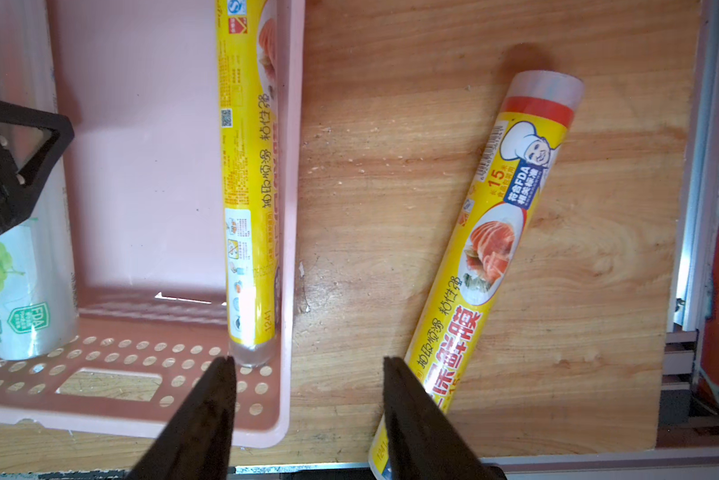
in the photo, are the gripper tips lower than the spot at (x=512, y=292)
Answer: Yes
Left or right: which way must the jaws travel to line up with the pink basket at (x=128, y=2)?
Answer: Left
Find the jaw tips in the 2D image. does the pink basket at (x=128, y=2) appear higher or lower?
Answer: Higher
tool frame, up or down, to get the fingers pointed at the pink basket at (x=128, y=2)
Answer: Up
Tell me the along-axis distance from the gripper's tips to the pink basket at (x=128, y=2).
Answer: ~19.5 cm
